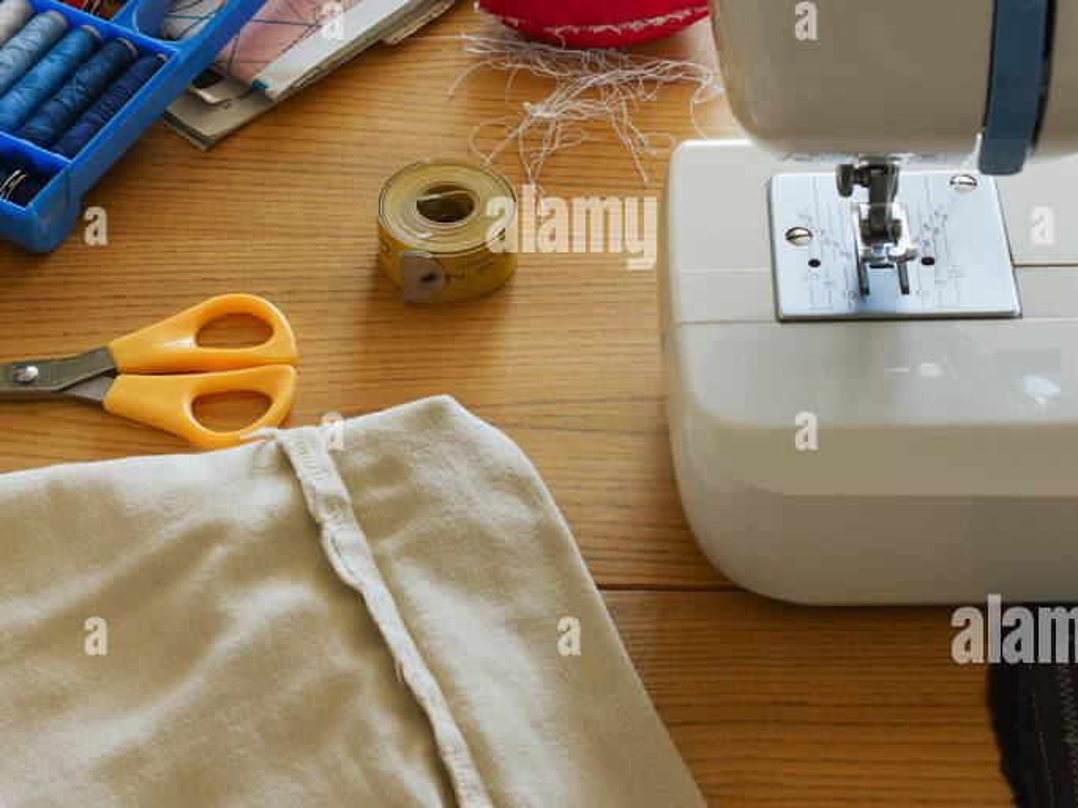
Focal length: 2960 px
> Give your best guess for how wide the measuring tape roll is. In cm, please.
approx. 4.4 centimetres
